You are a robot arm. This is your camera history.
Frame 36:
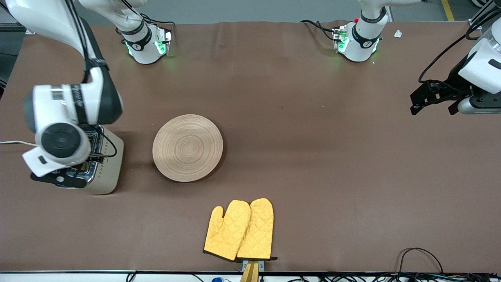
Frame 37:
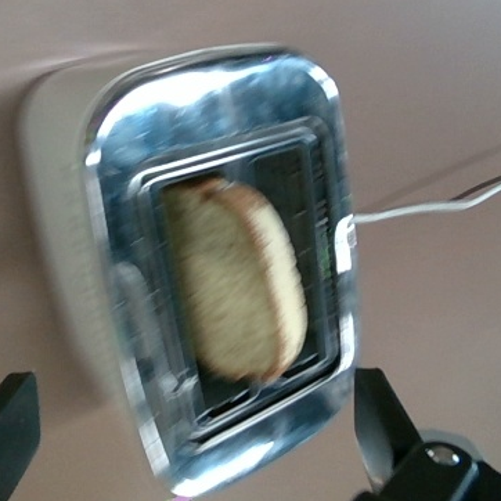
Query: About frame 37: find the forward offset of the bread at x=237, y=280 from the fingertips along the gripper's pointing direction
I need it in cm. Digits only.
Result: 9.5
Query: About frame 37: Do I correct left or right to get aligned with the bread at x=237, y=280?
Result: right
